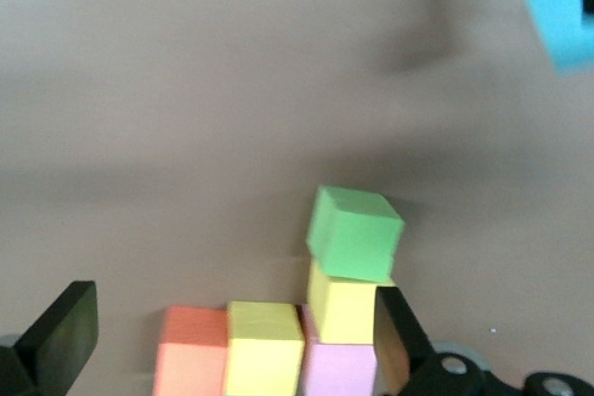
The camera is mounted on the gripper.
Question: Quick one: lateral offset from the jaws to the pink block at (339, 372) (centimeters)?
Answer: right by 7.6 cm

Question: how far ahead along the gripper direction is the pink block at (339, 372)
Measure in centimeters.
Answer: ~24.5 cm

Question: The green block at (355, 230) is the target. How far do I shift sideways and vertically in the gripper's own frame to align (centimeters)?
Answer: right by 8.6 cm, down by 4.2 cm

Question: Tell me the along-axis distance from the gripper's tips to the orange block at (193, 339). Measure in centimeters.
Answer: ~24.2 cm

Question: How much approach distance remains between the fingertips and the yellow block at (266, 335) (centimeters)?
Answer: ~24.7 cm

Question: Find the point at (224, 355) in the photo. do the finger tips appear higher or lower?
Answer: higher

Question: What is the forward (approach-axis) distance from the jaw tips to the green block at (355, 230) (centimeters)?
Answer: ~23.4 cm

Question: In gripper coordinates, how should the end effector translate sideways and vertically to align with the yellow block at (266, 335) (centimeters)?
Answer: right by 1.0 cm, down by 14.4 cm

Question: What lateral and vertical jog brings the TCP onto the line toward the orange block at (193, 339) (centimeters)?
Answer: left by 5.5 cm, down by 14.5 cm

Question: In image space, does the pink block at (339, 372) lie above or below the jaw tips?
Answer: below

